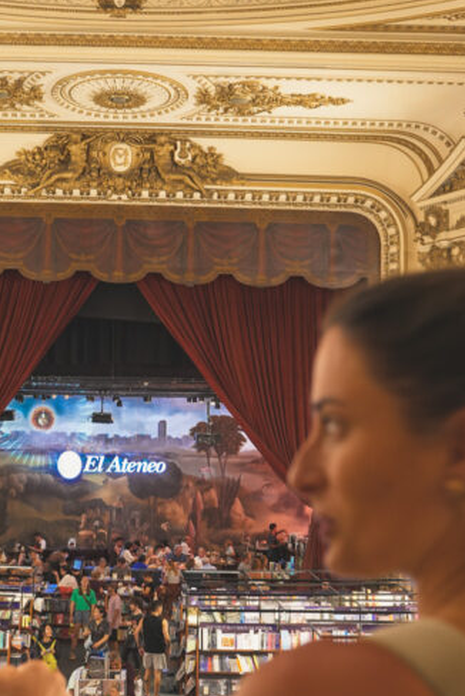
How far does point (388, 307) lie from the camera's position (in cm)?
105

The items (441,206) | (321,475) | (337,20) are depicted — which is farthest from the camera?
(441,206)

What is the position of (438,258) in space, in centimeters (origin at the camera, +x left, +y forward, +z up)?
(-225, 1145, 99)

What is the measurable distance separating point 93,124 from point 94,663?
18.8 feet

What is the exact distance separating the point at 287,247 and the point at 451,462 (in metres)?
11.6

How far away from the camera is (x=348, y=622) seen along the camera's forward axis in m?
9.89

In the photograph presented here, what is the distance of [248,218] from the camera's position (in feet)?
41.1

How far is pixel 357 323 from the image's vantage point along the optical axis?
3.48 feet

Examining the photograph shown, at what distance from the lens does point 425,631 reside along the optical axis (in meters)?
0.91

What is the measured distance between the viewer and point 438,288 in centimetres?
105

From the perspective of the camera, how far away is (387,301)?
1.05 meters

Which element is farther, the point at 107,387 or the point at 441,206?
the point at 107,387

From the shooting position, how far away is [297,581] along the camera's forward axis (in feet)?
38.9

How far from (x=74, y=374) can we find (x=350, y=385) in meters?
14.9

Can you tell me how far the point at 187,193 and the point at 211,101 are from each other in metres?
1.82

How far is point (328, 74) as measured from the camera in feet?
31.8

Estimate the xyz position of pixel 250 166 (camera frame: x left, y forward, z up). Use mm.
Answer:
(-207, 12059, 2145)

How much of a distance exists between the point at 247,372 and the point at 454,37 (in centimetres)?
569

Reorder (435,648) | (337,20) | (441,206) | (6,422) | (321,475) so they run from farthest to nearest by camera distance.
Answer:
(6,422)
(441,206)
(337,20)
(321,475)
(435,648)

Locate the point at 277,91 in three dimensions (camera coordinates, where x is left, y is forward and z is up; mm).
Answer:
(-444, 10170, 2548)

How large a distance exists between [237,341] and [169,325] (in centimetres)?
91

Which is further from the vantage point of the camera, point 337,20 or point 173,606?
point 173,606

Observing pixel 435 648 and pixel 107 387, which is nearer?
pixel 435 648
